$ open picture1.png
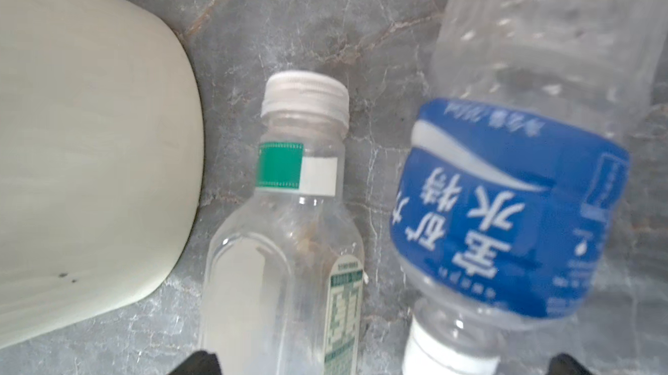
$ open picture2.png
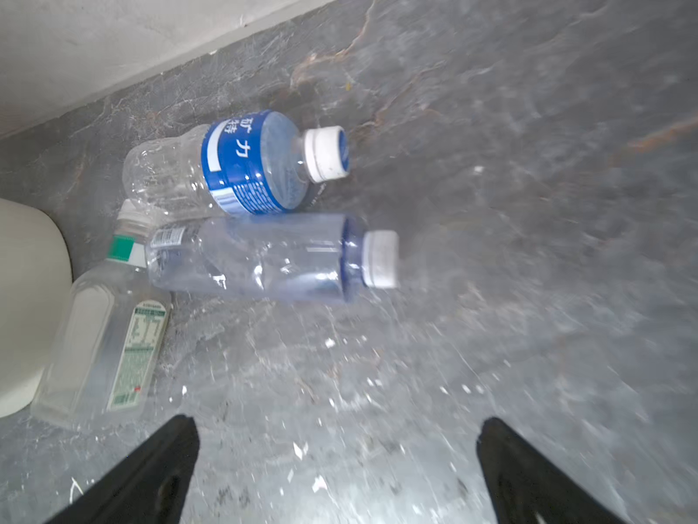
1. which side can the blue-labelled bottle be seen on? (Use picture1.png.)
Right.
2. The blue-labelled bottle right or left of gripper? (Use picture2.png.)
Left.
